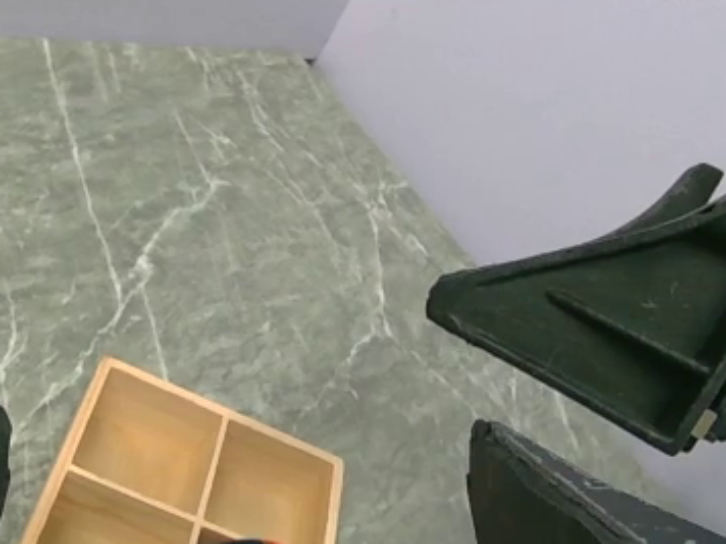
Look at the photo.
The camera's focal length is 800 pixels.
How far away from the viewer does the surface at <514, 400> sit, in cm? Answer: 71.5
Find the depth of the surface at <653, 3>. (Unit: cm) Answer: 72.8
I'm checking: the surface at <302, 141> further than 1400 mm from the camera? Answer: no
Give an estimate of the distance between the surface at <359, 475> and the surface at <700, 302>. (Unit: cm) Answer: 36.3
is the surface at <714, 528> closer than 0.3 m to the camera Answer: no
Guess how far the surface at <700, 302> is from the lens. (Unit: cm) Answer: 23.3
